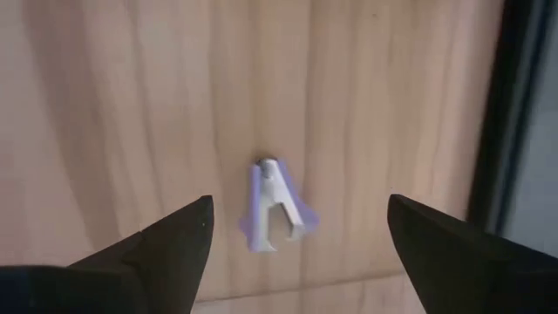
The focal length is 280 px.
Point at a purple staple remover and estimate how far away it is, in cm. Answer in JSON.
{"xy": [274, 191], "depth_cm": 17.0}
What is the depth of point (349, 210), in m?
0.198
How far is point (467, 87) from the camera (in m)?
0.192
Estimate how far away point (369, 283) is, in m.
0.216
